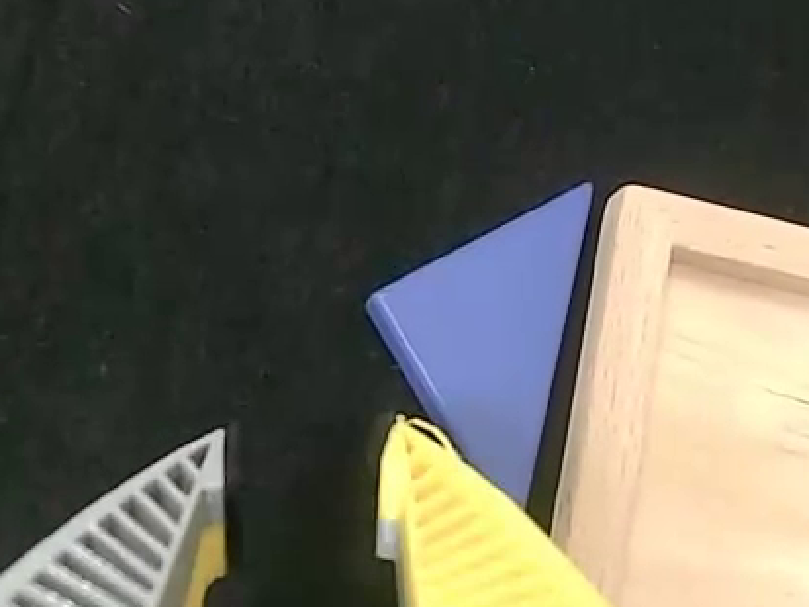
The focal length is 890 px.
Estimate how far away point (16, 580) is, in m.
0.098
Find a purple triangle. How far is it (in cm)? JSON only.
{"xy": [486, 333], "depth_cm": 15.4}
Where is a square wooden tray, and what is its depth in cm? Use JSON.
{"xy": [731, 431], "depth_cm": 16.1}
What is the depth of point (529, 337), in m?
0.155
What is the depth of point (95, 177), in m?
0.161
